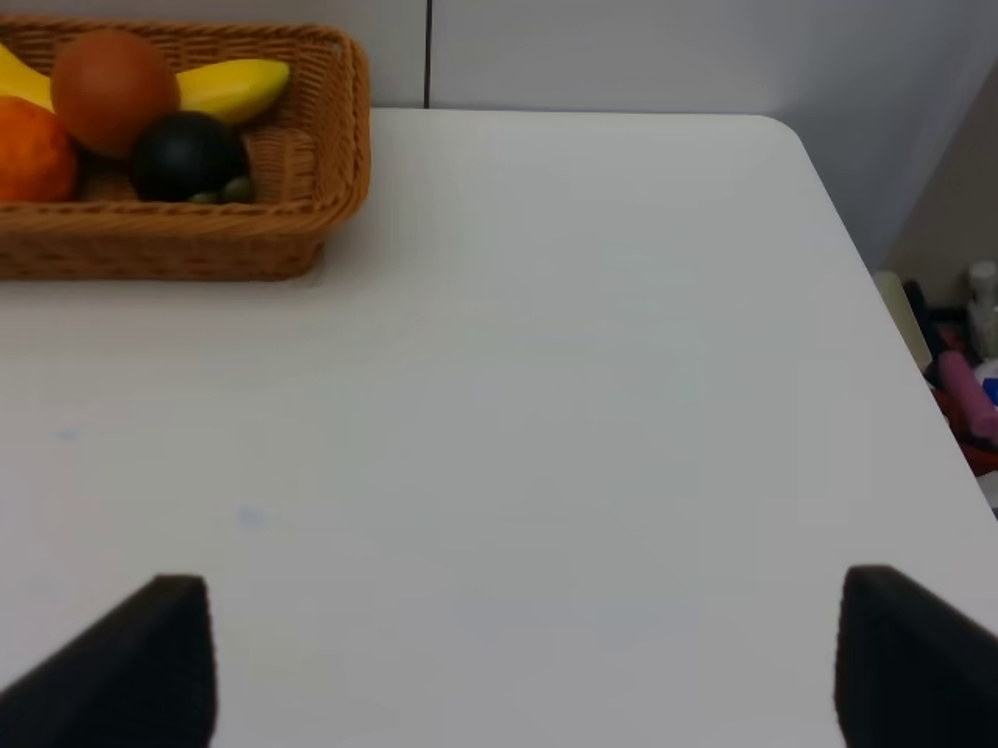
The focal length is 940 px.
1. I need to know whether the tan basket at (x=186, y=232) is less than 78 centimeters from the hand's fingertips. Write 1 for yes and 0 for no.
1
